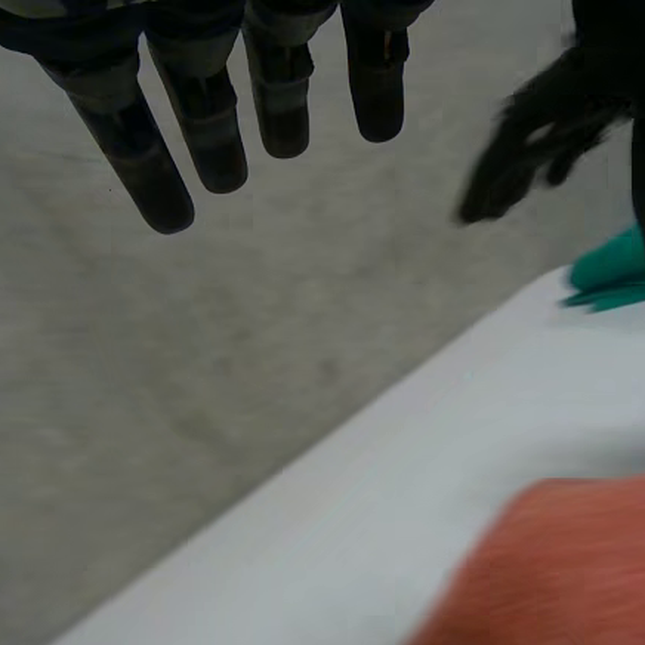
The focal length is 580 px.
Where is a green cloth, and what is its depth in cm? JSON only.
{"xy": [613, 277], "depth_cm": 63.5}
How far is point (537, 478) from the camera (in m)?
0.408
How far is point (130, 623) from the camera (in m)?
0.532
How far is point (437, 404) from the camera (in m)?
0.647
